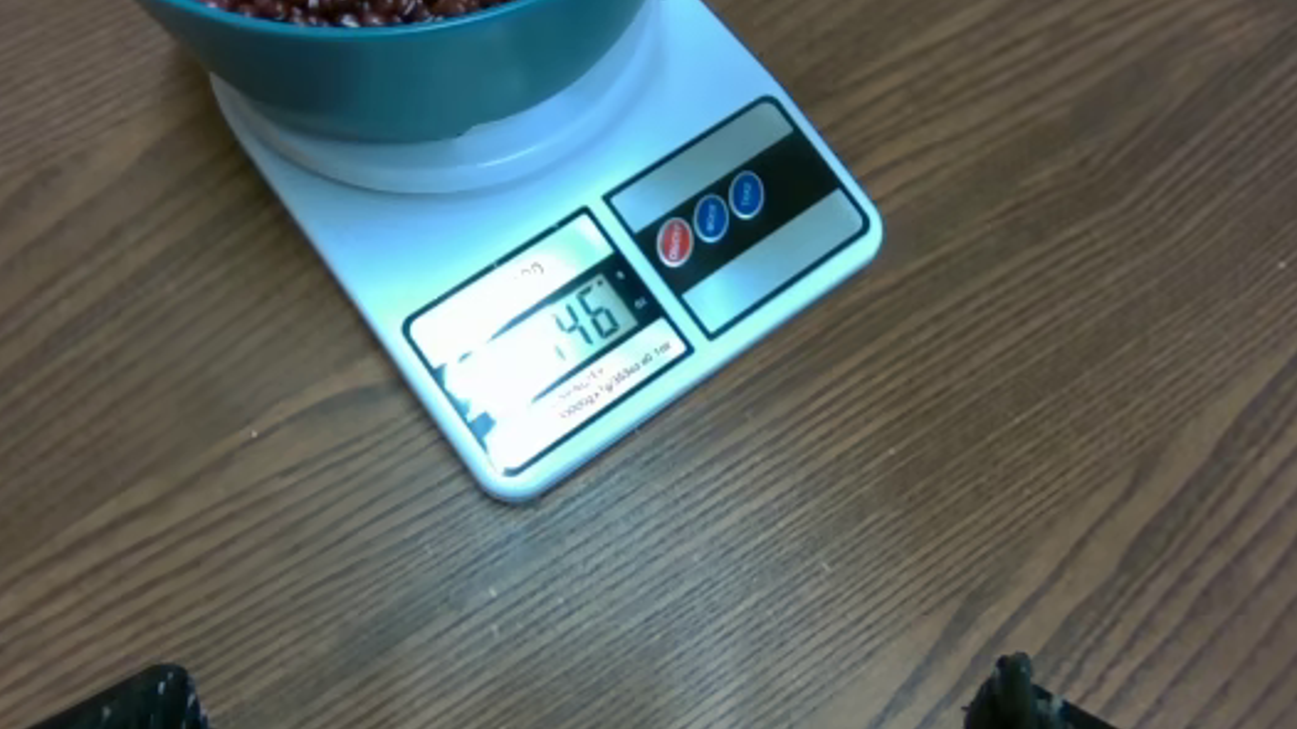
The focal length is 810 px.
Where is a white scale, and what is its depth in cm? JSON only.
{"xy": [571, 253], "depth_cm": 24.2}
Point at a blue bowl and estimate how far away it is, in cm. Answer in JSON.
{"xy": [394, 82], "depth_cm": 18.3}
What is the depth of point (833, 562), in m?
0.239
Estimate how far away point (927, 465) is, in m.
0.248
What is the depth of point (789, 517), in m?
0.242
